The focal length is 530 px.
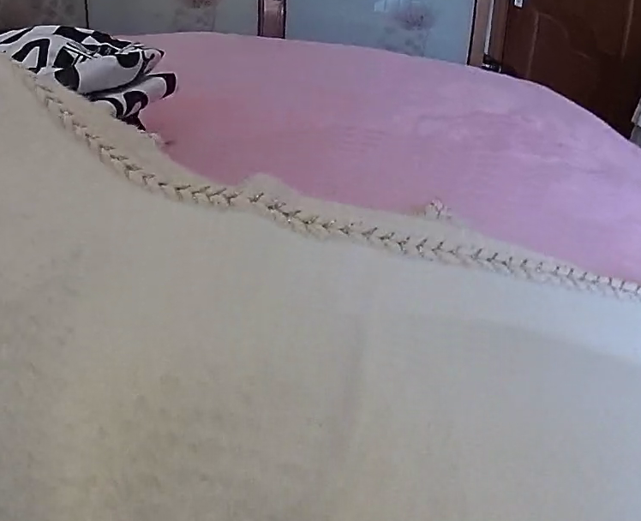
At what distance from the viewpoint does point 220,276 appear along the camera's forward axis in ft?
0.666

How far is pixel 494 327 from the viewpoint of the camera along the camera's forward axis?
218 millimetres

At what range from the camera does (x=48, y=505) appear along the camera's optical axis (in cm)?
10.6

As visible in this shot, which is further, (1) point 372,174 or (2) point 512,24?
(2) point 512,24

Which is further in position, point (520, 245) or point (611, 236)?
point (611, 236)

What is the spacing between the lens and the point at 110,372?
0.481 feet

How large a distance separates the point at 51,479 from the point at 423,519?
0.334 ft

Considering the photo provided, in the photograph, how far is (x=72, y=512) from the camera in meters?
0.107

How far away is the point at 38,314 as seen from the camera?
0.150 metres

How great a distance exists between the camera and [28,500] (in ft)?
0.342

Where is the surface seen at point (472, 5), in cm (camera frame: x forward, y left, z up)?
(178.9, -62.0, 99.4)

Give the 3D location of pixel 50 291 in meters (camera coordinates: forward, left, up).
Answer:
(0.159, 0.089, -0.007)

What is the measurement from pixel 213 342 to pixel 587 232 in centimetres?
34.4

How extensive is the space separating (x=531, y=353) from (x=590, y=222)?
0.870 ft

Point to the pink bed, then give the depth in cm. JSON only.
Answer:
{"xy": [444, 119], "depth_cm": 65.0}

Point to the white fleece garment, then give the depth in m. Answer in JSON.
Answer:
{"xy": [100, 332], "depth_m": 0.157}

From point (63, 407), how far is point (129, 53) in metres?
0.338

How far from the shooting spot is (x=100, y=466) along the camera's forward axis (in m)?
0.120

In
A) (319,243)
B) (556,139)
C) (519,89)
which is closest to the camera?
(319,243)
